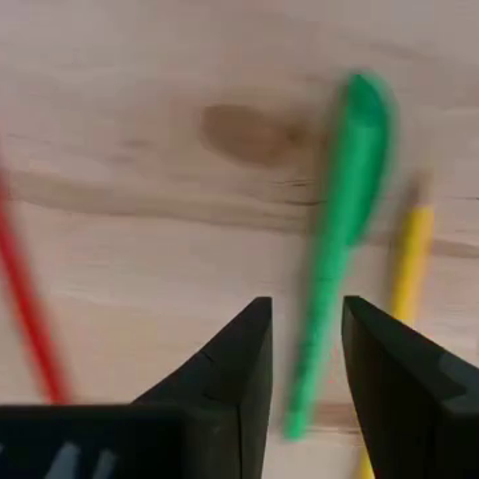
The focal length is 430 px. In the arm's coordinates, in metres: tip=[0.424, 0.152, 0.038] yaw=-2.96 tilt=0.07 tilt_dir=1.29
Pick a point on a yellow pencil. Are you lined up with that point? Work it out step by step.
Yellow pencil: at (409, 260)
Going straight down, the gripper lands at: (306, 247)
Gap right in the picture ≈ 0.034 m
Gap up in the picture ≈ -0.003 m
Picture right, in the arm's axes = (cos(yaw), sin(yaw)) = (cos(-2.96), sin(-2.96)) = (-0.984, -0.181)
Picture up, in the arm's axes = (-sin(yaw), cos(yaw)) = (0.181, -0.984)
Move = gap right * picture right + gap up * picture up = 0.034 * (-0.984, -0.181) + (-0.003) * (0.181, -0.984) = (-0.034, -0.003) m
Target = tip + move = (0.424, 0.152) + (-0.034, -0.003) = (0.390, 0.149) m
Distance to move = sqrt((-0.034)^2 + (-0.003)^2) = 0.034 m
Lined up (within 0.02 m)? 0.034 >= 0.02, so no
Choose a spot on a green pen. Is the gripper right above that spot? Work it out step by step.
Green pen: at (343, 226)
Going straight down, the gripper lands at: (306, 247)
Gap right in the picture ≈ 0.011 m
Gap up in the picture ≈ 0.010 m
Picture right, in the arm's axes = (cos(yaw), sin(yaw)) = (cos(-2.96), sin(-2.96)) = (-0.984, -0.181)
Picture up, in the arm's axes = (-sin(yaw), cos(yaw)) = (0.181, -0.984)
Move = gap right * picture right + gap up * picture up = 0.011 * (-0.984, -0.181) + 0.010 * (0.181, -0.984) = (-0.009, -0.012) m
Target = tip + move = (0.424, 0.152) + (-0.009, -0.012) = (0.415, 0.140) m
Distance to move = sqrt((-0.009)^2 + (-0.012)^2) = 0.015 m
Lined up (within 0.02 m)? 0.015 < 0.02, so yes
